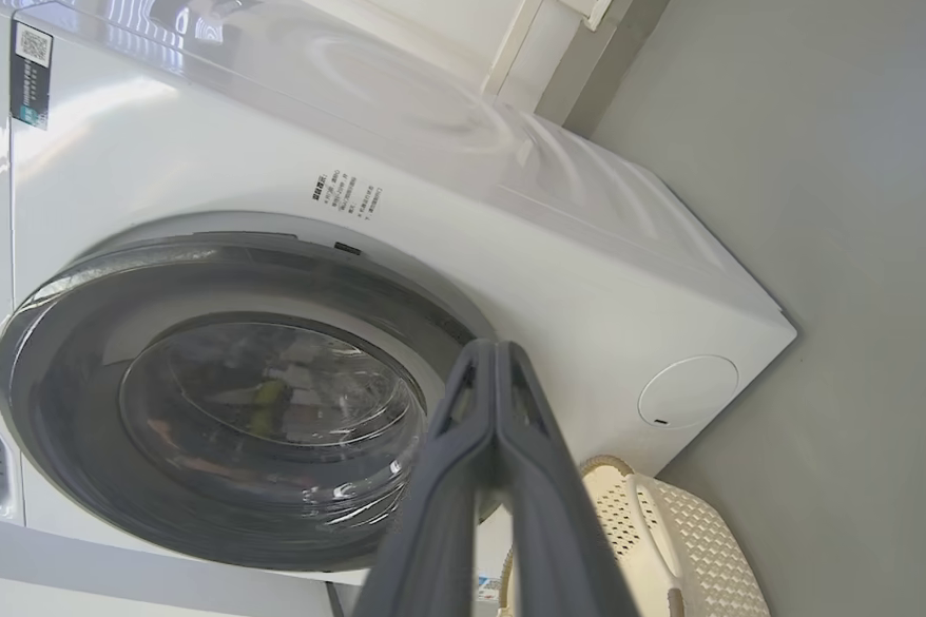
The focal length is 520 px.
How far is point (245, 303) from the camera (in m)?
0.380
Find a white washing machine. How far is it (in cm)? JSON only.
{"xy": [209, 217], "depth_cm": 37.7}
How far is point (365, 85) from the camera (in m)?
0.480
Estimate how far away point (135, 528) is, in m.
0.521
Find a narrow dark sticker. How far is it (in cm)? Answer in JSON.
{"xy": [31, 43], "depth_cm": 30.8}
